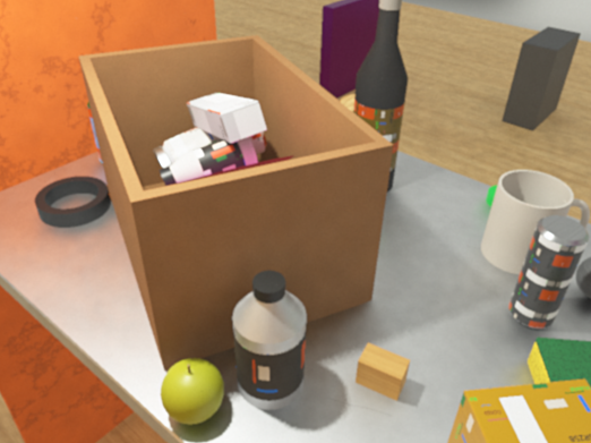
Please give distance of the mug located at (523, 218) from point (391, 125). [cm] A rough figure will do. 24 cm
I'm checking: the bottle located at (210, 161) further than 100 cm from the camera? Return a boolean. false
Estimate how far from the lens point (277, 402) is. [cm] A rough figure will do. 54 cm
